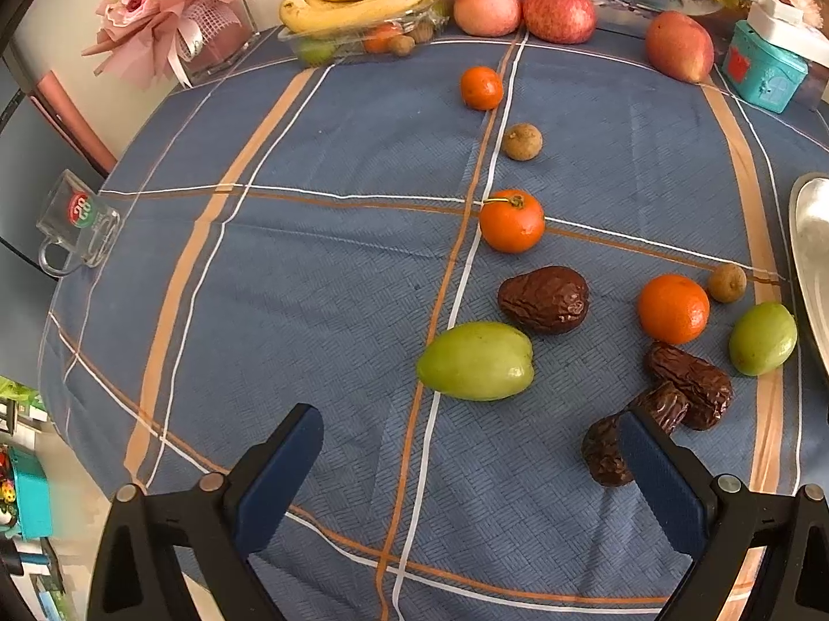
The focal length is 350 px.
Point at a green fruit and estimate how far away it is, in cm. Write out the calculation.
Location: (481, 361)
Endpoints: (417, 361), (531, 361)
Size in pixels = 531 − 417 = 114 px
Real size ≈ 5.1 cm
Distance from the camera = focal length × real size ÷ size in pixels = 350 × 5.1 ÷ 114 = 15.7 cm
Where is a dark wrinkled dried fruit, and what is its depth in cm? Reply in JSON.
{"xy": [702, 381], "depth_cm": 14.0}
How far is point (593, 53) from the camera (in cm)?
27.5
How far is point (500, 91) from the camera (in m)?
0.239
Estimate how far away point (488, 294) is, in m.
0.194
